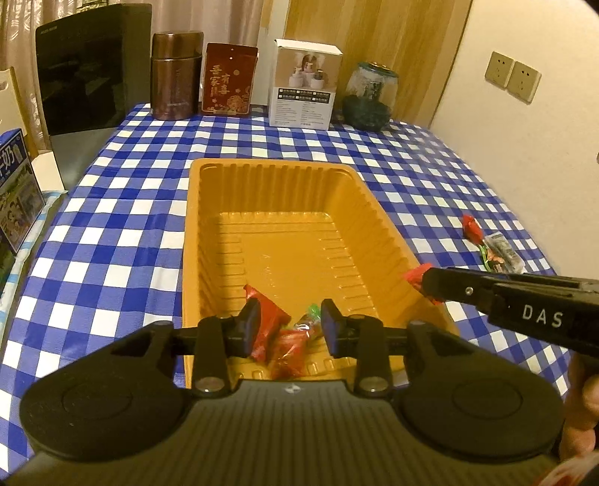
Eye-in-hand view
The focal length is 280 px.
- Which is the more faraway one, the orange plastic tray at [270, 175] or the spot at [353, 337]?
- the orange plastic tray at [270, 175]
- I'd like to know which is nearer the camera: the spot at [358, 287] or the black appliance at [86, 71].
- the spot at [358, 287]
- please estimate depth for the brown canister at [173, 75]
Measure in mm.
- about 461 mm
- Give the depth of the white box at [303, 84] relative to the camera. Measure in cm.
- about 51.0 cm
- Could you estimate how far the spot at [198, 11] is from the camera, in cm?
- about 100.1 cm
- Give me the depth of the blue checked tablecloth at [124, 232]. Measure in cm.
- about 29.2 cm
